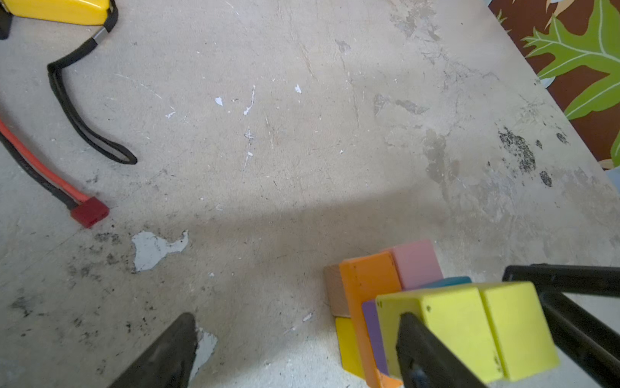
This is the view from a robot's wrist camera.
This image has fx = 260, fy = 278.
Question: Looking at this photo, what's the depth of the surface at [172, 269]?
A) 14.7 centimeters
B) 28.6 centimeters
Answer: A) 14.7 centimeters

Question: Please determine how far apart the surface at [547, 248] and the surface at [159, 365] are.
A) 148.1 centimeters
B) 307.2 centimeters
C) 34.4 centimeters
D) 71.4 centimeters
Answer: C) 34.4 centimeters

Question: The surface at [375, 229] — depth?
A) 20.7 centimeters
B) 14.3 centimeters
Answer: A) 20.7 centimeters

